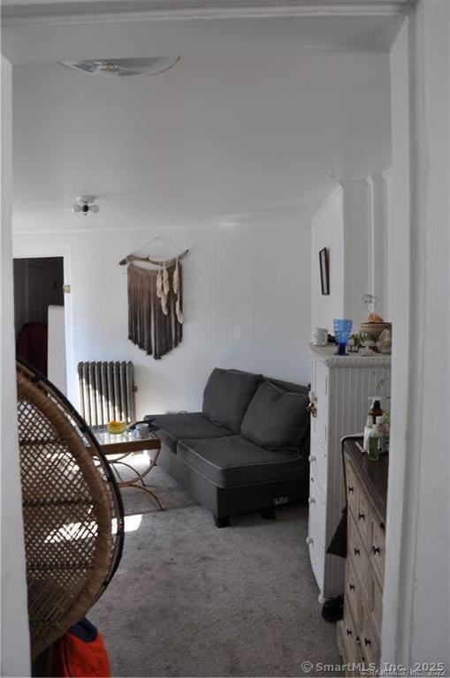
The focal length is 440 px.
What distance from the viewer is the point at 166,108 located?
199 cm

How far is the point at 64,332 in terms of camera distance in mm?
5195

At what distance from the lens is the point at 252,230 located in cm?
483

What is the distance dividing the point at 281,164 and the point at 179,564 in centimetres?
252

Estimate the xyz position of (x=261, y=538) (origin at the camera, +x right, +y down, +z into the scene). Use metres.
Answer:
(0.24, 1.30, 2.88)

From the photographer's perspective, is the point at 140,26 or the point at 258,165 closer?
the point at 140,26

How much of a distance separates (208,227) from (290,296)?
119 cm

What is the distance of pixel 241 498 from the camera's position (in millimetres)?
3035

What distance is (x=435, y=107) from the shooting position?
2.53 feet

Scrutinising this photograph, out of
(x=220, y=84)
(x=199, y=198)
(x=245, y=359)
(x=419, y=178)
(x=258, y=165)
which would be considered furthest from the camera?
(x=245, y=359)

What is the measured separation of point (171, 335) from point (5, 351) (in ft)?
13.7

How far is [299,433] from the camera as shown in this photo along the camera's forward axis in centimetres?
328

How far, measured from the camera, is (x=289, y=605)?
86.3 inches

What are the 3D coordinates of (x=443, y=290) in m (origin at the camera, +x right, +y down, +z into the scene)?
(0.38, -0.09, 0.77)

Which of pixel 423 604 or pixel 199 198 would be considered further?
pixel 199 198

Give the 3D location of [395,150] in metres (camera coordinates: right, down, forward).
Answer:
(0.34, -0.37, 0.87)

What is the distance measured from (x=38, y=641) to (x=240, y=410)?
321 centimetres

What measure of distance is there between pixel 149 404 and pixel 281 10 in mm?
4591

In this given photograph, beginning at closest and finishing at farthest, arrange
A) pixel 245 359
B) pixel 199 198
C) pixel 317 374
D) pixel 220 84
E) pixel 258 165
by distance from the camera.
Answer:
pixel 220 84
pixel 317 374
pixel 258 165
pixel 199 198
pixel 245 359

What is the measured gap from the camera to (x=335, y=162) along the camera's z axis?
109 inches

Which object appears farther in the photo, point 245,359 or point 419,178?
point 245,359

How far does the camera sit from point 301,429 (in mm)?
3289

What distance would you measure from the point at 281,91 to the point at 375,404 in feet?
4.41
